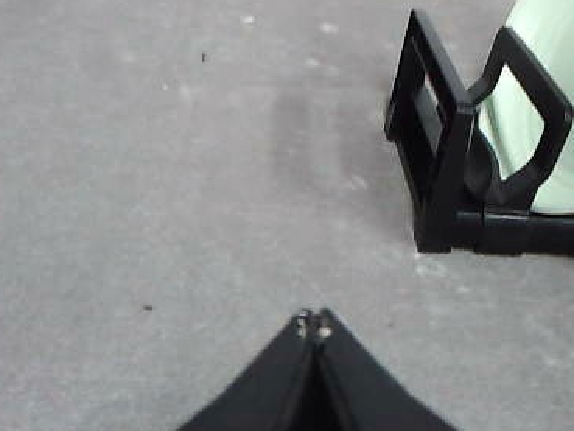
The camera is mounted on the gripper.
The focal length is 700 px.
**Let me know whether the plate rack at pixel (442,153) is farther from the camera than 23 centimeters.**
Yes.

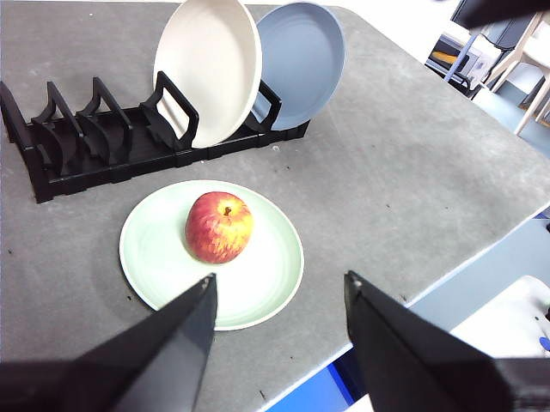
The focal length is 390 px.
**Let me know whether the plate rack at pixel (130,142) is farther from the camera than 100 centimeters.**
No.

